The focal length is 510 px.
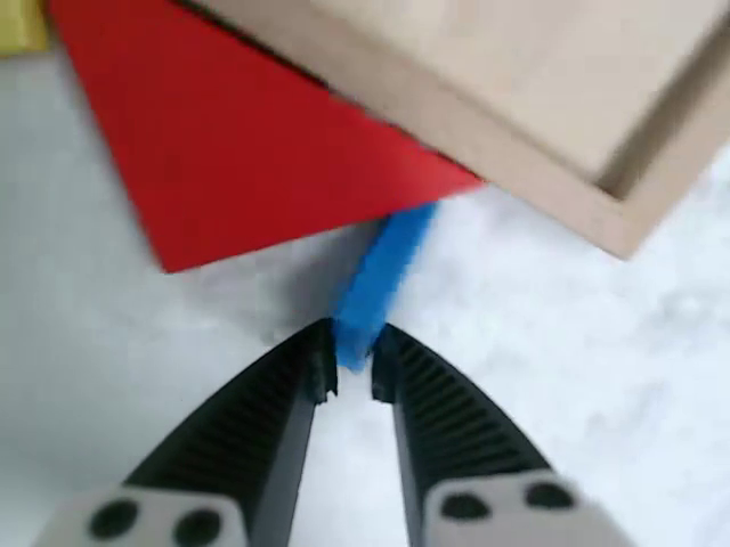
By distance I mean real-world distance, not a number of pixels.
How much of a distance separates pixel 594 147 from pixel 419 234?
4.0 centimetres

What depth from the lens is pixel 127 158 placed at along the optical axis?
0.335 feet

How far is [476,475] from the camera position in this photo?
0.084 meters

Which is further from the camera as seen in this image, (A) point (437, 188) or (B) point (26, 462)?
(B) point (26, 462)

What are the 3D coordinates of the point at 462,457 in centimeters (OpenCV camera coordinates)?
(1.5, 3.1, 8.8)

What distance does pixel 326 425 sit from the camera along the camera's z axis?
132 mm

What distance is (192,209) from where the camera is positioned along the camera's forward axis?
10.5 centimetres

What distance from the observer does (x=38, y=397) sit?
0.426 ft

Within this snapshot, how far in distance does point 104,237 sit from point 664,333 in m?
0.130

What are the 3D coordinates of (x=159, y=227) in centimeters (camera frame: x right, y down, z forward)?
(-4.5, -1.0, 10.7)

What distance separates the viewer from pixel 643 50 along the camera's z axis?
0.325ft

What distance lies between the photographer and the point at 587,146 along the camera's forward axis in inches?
4.14

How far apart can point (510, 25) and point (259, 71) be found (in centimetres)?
4.8

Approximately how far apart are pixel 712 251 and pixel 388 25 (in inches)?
3.34

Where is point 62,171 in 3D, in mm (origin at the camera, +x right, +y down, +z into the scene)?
(-67, -22, 110)

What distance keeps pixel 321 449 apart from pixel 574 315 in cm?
7.2

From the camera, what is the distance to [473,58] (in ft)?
0.327

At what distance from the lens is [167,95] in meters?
0.098

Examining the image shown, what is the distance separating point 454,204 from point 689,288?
0.190 feet

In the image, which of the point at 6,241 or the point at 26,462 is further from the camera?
the point at 26,462

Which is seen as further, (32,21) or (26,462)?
(26,462)
